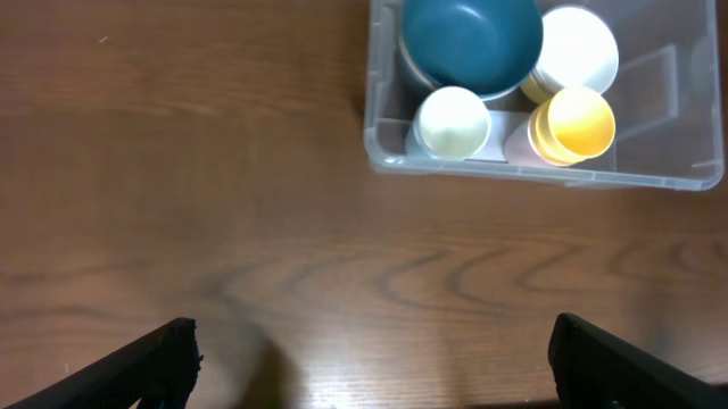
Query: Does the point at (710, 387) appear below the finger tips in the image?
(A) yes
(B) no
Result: A
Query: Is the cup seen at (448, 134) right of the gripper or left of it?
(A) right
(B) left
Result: A
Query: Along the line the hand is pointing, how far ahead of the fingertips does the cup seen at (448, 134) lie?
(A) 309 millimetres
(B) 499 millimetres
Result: A
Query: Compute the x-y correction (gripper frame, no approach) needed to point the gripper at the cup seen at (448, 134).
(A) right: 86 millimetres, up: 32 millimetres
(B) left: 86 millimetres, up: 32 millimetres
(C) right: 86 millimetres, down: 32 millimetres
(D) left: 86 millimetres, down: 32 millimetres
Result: C
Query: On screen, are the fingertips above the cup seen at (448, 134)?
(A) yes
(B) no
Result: B
